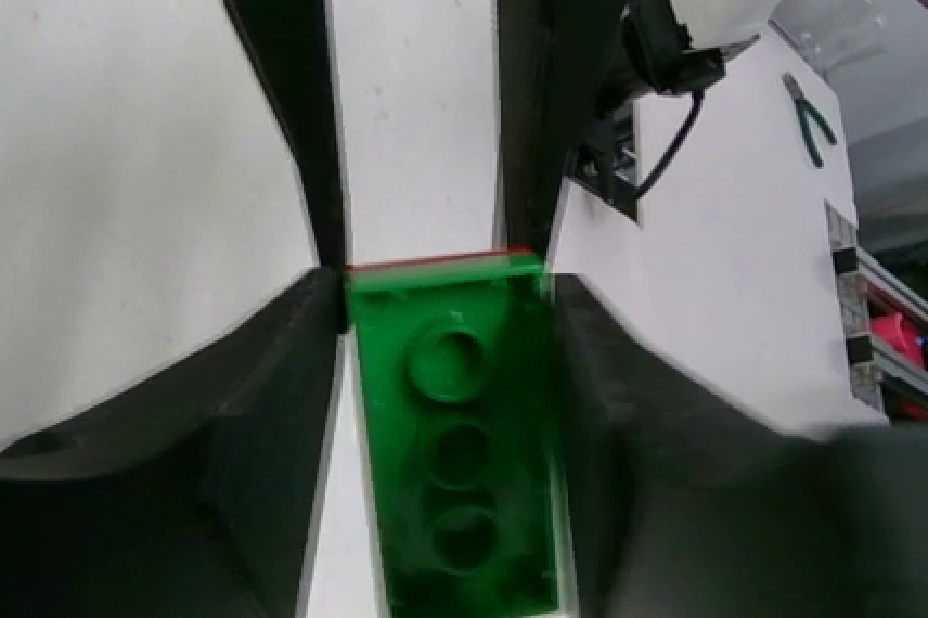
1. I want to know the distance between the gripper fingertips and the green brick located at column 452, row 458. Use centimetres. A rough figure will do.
3
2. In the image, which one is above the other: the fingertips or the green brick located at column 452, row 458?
the fingertips
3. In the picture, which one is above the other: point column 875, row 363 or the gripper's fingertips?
the gripper's fingertips
